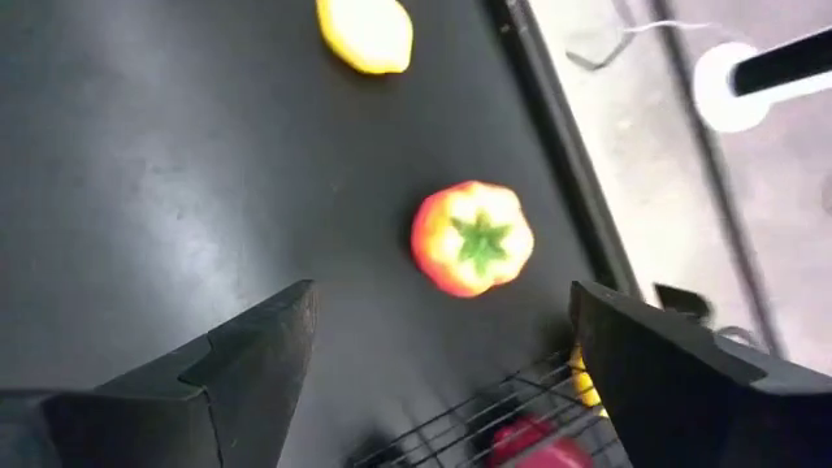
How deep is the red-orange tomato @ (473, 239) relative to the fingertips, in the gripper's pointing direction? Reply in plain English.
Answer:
Looking down the gripper's axis, the fingertips are behind the red-orange tomato @ (473, 239) by 15.9 cm.
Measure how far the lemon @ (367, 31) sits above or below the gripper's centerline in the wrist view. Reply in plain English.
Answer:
From the hand camera's perspective, the lemon @ (367, 31) is offset from the gripper centerline by 8.1 cm up.
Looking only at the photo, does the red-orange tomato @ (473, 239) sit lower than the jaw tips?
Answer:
No.
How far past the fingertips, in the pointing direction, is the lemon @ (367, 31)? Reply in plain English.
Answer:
The forward offset of the lemon @ (367, 31) from the gripper's fingertips along the tool axis is 20.5 cm.
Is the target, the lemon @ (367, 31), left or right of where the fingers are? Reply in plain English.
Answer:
To line up with the lemon @ (367, 31), the gripper must shift left.
